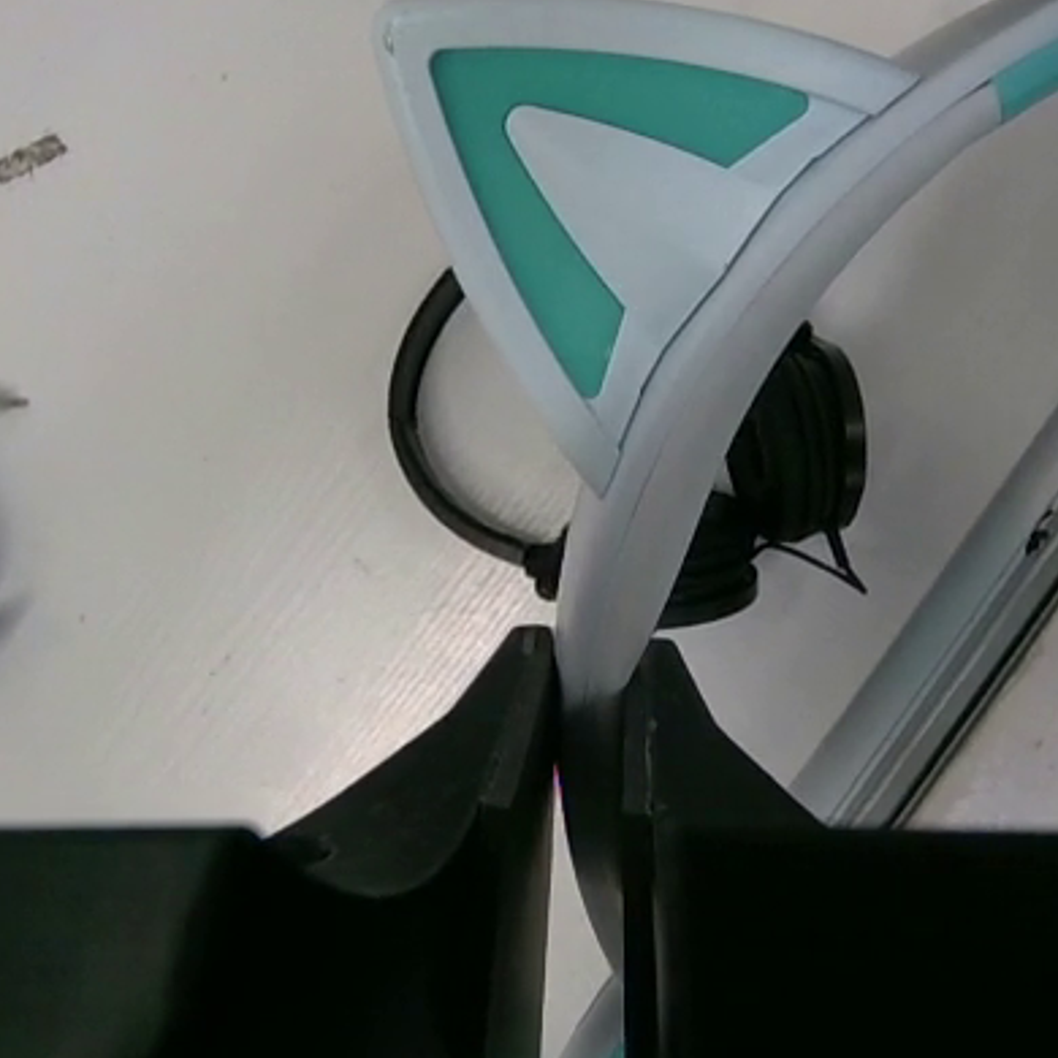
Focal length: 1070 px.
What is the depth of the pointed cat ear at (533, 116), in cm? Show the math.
True size ~ 4.0 cm
Endpoints: (388, 5), (727, 263)
Apparent size = sqrt((727 - 388)**2 + (263 - 5)**2) = 426 px
Distance = focal length * true size / apparent size = 1070 * 4.0 / 426 = 10.0 cm
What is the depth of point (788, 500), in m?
0.353
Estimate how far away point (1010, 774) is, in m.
0.403
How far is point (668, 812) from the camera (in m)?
0.084
